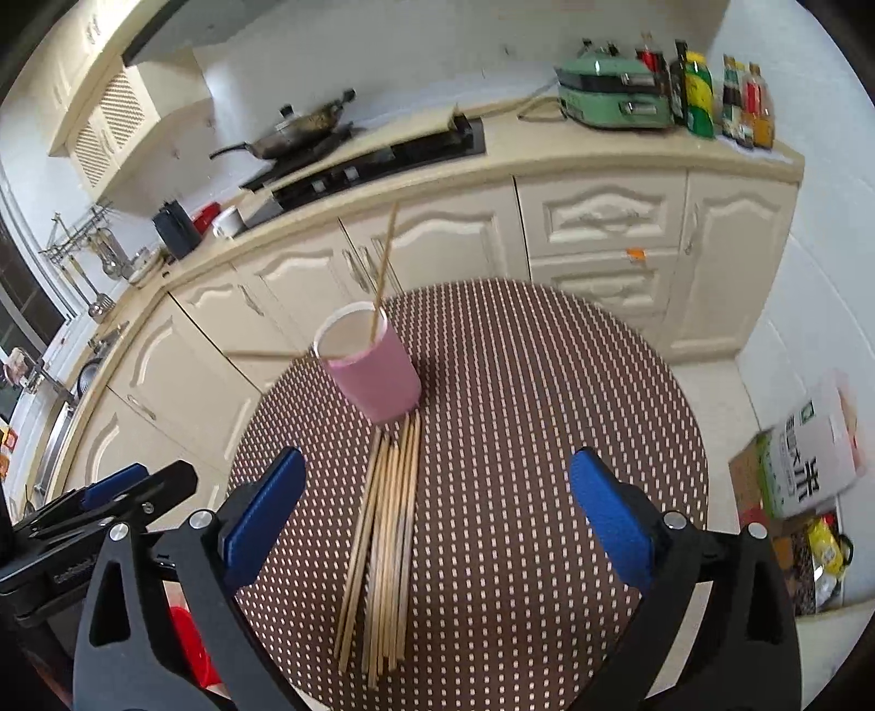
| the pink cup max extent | 5.1 in. |
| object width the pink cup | 2.9 in. |
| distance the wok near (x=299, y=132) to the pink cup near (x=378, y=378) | 31.5 in. |
